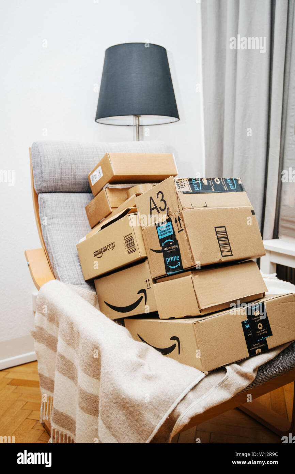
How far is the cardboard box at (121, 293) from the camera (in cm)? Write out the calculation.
Edges: (97, 295), (153, 282)
Physical size ≈ 15.6 cm
Size in the image = sqrt((153 - 97)^2 + (295 - 282)^2) = 57 px
Focal length ≈ 350 px
Distance from the camera = focal length * physical size / size in the image = 350 * 15.6 / 57 = 95.8 cm
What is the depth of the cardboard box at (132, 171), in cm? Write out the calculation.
Edges: (88, 177), (174, 158)
Physical size ≈ 28.3 cm
Size in the image = sqrt((174 - 88)^2 + (177 - 158)^2) = 88 px
Distance from the camera = focal length * physical size / size in the image = 350 * 28.3 / 88 = 112.6 cm
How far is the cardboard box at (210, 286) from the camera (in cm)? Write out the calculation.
Edges: (155, 301), (264, 282)
Physical size ≈ 24.9 cm
Size in the image = sqrt((264 - 155)^2 + (301 - 282)^2) = 111 px
Distance from the camera = focal length * physical size / size in the image = 350 * 24.9 / 111 = 78.5 cm
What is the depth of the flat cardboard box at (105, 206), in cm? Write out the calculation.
Edges: (88, 220), (128, 185)
Physical size ≈ 17.1 cm
Size in the image = sqrt((128 - 88)^2 + (220 - 185)^2) = 53 px
Distance from the camera = focal length * physical size / size in the image = 350 * 17.1 / 53 = 112.9 cm
